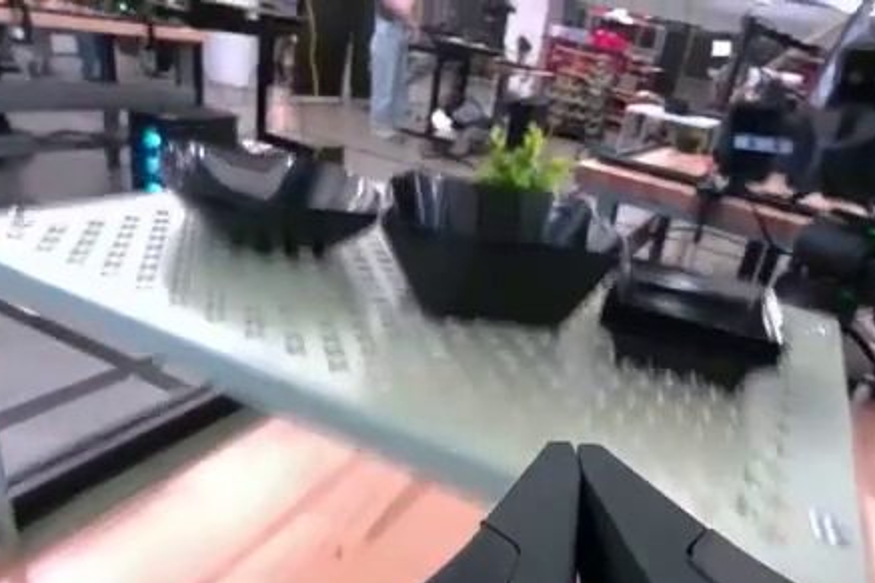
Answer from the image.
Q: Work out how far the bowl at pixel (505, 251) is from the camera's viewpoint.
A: In this image, the depth of the bowl at pixel (505, 251) is roughly 0.232 m.
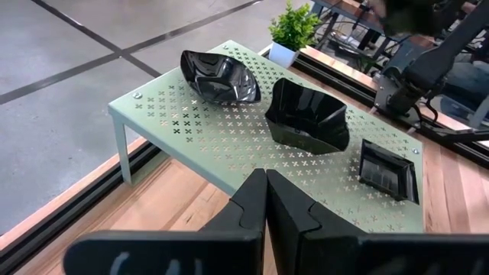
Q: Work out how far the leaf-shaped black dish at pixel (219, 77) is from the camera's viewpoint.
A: In this image, the depth of the leaf-shaped black dish at pixel (219, 77) is roughly 0.289 m.
